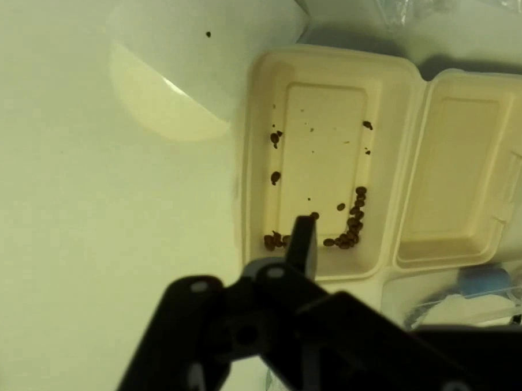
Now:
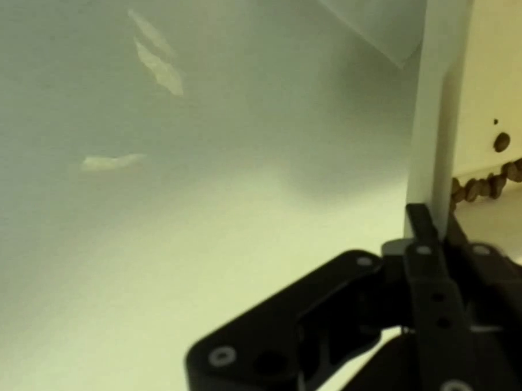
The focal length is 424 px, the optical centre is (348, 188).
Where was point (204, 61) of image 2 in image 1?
[77, 98]
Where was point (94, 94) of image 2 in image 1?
[12, 106]
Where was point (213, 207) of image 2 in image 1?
[78, 179]
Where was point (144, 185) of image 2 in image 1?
[36, 157]
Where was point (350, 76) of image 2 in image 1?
[182, 121]
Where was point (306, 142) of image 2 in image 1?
[146, 155]
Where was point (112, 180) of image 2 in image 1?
[18, 150]
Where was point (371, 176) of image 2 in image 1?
[199, 186]
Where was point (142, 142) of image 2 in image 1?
[36, 134]
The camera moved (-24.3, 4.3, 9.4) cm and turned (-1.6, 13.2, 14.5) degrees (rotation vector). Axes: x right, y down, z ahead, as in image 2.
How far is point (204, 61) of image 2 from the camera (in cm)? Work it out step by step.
In image 1: (77, 98)
Lens distortion: small
Without the rotation = (77, 98) rotated by (1.6, -13.2, -14.5) degrees = (-109, 166)
Shift in x = -109 - 204 = -313 px
Pixels from centre = -109 - 348 = -457 px
Depth = (focal length × move right - pixels from centre × move ahead) / shift = (424 × (-24.3) - (-457) × 9.4) / (-313) = (-10303.2 - (-4295.8)) / (-313) = -6007.4 / (-313) = 19.2 cm
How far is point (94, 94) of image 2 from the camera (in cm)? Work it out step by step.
In image 1: (12, 106)
Lens distortion: small
Without the rotation = (12, 106) rotated by (1.6, -13.2, -14.5) degrees = (-204, 195)
Shift in x = -204 - 94 = -298 px
Pixels from centre = -204 - 348 = -552 px
Depth = (focal length × move right - pixels from centre × move ahead) / shift = (424 × (-24.3) - (-552) × 9.4) / (-298) = (-10303.2 - (-5188.8)) / (-298) = -5114.4 / (-298) = 17.2 cm
